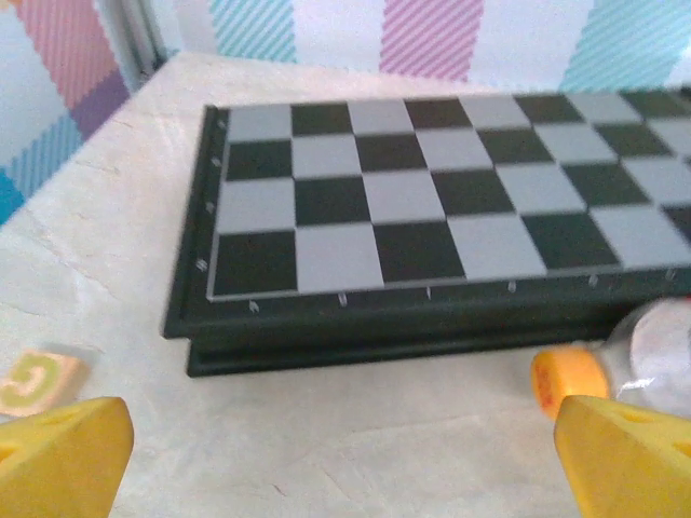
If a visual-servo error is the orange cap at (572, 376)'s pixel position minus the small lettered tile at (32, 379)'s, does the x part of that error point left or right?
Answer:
right
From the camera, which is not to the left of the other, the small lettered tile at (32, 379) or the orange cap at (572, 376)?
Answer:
the orange cap
